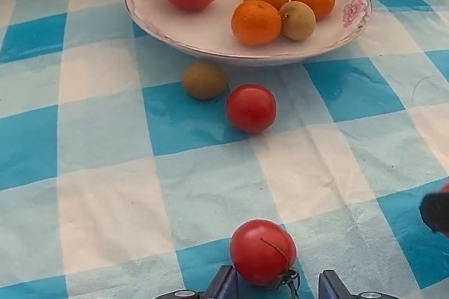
Which side should I shove the tan fruit at <297, 16> from, right or left, so it slides out of the frame across the more distant side edge?
Right

Counting pixel columns from the left edge, does the tan fruit at <297, 16> come before the middle column?
No

